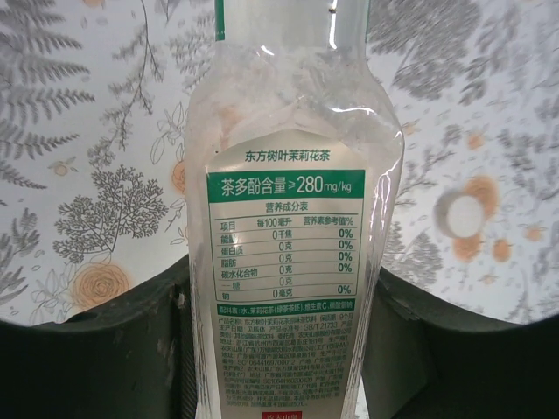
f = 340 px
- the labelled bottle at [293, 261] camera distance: 8.9 centimeters
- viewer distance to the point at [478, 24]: 30.4 centimeters
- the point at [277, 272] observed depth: 8.9 centimeters
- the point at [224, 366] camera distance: 9.7 centimeters
